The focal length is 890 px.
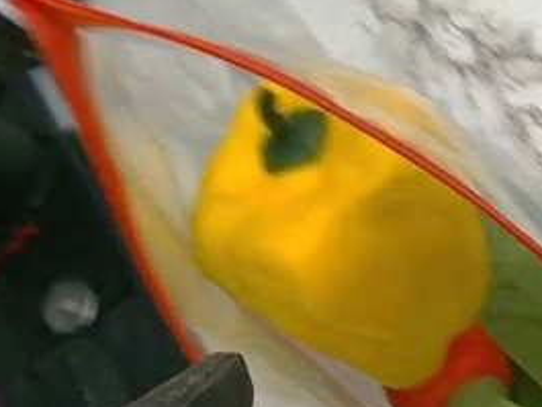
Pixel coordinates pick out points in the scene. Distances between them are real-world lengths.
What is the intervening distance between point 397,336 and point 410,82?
240 mm

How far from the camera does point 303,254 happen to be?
0.218 metres

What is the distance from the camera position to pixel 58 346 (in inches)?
19.80

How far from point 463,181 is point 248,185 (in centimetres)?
5.5

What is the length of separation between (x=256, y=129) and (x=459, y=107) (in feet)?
0.709

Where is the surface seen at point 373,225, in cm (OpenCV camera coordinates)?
(2.5, 0.5, 21.8)

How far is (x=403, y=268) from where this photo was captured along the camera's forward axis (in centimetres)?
22.6

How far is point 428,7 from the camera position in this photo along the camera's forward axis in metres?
0.458

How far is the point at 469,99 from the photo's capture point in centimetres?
43.2

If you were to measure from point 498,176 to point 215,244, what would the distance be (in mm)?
215

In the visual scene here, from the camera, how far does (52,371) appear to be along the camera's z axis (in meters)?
0.500

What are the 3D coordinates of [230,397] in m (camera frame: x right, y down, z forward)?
(-0.006, 0.030, 0.140)

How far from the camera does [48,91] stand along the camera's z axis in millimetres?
562

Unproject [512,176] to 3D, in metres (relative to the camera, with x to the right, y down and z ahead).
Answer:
(0.113, -0.013, 0.410)

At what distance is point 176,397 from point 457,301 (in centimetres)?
12.9

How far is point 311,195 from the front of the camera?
222mm

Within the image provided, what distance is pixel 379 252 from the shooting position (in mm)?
221
